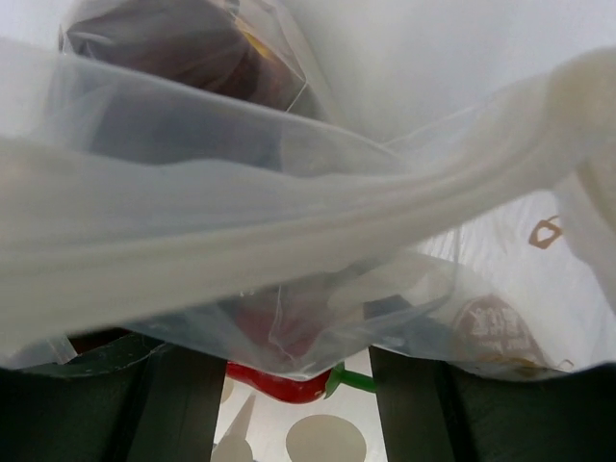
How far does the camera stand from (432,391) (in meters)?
0.073

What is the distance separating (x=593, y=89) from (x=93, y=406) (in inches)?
7.34

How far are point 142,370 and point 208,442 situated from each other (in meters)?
0.057

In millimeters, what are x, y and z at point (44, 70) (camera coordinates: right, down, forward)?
(-125, -77, 176)

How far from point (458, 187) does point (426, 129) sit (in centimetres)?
2.8

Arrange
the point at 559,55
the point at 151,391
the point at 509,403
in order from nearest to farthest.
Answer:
the point at 509,403 < the point at 151,391 < the point at 559,55

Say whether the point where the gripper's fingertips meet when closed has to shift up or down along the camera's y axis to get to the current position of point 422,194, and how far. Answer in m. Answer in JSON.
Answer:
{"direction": "up", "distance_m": 0.036}

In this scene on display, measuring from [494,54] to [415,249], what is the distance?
0.085 metres

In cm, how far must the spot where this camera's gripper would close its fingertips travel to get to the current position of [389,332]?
5.0

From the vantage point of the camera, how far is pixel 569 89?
0.480 feet

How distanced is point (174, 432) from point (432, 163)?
13.1 cm

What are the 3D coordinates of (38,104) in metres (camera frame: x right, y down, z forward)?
(-0.130, -0.063, 0.181)

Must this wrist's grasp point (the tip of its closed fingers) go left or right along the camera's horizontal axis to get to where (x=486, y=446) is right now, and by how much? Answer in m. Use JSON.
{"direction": "right", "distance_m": 0.031}

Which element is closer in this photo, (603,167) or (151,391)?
(151,391)

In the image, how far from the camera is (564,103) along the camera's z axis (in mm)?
148

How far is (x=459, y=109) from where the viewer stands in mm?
155

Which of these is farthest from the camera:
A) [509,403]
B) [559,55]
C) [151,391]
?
[559,55]

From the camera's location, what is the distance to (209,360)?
11.0 cm

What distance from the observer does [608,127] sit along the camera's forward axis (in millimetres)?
146

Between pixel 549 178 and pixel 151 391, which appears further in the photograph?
pixel 549 178

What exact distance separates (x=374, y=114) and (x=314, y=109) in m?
0.026

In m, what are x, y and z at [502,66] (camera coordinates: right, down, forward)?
(0.078, -0.067, 0.150)

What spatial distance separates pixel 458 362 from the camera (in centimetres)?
7.2

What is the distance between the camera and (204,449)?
0.106 meters

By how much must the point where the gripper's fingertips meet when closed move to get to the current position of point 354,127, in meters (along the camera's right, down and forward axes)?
(0.024, -0.066, 0.014)

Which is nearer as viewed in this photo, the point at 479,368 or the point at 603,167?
the point at 479,368

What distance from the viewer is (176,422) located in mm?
82
